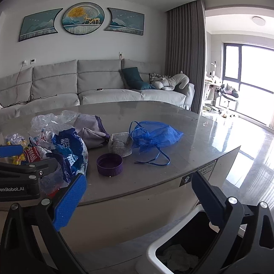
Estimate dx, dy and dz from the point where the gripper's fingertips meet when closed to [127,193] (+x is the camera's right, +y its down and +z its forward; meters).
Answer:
(-0.018, 0.047, 0.053)

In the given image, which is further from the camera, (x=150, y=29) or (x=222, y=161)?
(x=150, y=29)

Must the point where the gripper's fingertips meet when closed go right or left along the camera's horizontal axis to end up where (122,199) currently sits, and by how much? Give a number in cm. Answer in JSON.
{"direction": "left", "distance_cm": 2.7}

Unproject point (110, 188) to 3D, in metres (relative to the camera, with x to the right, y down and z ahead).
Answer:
(-0.040, 0.078, 0.185)

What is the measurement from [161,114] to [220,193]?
53.2 cm

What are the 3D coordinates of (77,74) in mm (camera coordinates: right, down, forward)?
(-932, -969, 1695)

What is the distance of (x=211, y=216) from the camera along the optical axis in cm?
6.5

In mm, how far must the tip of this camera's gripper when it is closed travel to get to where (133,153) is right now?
151

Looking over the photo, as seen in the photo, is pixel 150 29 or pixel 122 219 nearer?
pixel 122 219

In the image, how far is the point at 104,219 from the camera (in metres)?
0.19

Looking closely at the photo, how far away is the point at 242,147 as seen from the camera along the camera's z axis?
122.5cm

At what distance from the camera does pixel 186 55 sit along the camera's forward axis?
1992mm

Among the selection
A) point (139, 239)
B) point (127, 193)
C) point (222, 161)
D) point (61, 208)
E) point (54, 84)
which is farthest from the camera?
point (54, 84)

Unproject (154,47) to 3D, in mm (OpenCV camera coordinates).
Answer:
(370, -1940, 2288)

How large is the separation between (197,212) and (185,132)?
249mm

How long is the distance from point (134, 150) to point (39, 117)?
1.022 ft

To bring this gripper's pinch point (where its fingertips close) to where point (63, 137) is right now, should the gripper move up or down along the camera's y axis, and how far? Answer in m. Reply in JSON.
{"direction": "up", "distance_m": 0.037}

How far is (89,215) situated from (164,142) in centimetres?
20.3

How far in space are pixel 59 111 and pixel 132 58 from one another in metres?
2.14

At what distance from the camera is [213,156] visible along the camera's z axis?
0.902 feet

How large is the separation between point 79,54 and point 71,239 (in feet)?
7.95

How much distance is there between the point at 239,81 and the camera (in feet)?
8.66

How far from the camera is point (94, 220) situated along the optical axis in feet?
0.59

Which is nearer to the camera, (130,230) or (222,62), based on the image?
(130,230)

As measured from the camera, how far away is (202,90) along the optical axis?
193.1cm

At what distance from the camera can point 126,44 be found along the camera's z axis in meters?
2.04

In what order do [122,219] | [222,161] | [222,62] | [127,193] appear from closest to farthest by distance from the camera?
[127,193] < [122,219] < [222,161] < [222,62]
